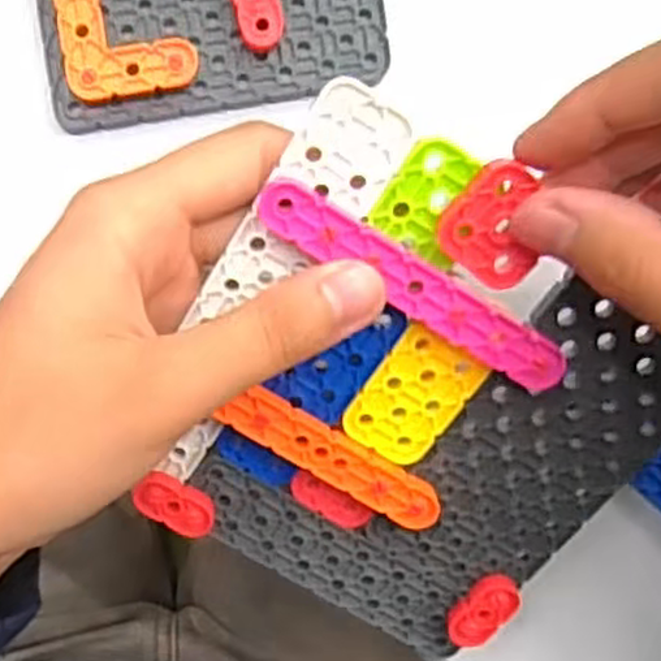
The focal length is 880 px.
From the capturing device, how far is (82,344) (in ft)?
0.631

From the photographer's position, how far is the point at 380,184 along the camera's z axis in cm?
22.2

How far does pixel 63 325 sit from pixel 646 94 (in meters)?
0.128

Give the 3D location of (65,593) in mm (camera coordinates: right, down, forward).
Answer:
(-131, 131, 415)

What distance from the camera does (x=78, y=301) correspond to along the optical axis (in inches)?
7.67

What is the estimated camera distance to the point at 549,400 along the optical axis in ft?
0.804

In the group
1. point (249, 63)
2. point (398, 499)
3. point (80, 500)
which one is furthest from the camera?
point (249, 63)

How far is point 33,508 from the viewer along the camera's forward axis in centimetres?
18.8

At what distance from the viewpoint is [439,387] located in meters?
0.242

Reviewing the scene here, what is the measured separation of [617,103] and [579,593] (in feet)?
0.517

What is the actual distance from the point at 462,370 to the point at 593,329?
3.3 cm

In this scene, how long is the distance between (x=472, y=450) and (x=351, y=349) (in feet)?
0.150

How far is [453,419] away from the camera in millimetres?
245

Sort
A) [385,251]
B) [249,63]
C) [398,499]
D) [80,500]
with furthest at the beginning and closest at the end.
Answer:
[249,63] > [398,499] > [385,251] > [80,500]

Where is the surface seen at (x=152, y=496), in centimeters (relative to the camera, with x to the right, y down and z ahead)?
(-5.0, 4.7, 24.3)

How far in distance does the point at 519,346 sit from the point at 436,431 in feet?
0.105

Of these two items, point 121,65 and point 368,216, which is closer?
point 368,216

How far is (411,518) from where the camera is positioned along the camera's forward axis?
24.8 cm

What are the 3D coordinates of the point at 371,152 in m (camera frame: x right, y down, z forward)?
(0.009, -0.041, 0.220)

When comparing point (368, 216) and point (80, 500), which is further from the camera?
point (368, 216)

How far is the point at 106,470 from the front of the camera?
192mm

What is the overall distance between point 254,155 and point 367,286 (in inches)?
1.66

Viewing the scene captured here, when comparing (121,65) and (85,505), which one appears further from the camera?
(121,65)
